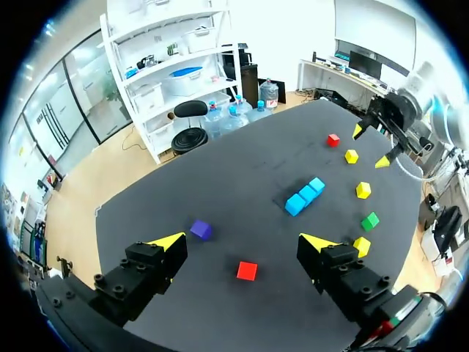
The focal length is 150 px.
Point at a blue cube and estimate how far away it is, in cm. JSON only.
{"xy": [295, 204], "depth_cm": 29.5}
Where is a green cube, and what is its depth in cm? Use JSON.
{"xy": [370, 221], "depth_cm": 24.4}
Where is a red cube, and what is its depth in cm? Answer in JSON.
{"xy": [246, 271], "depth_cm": 22.5}
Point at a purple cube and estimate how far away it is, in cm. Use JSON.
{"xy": [201, 229], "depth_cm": 27.9}
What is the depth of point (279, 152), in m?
0.43
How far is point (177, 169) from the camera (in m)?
0.42
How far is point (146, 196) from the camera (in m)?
0.37
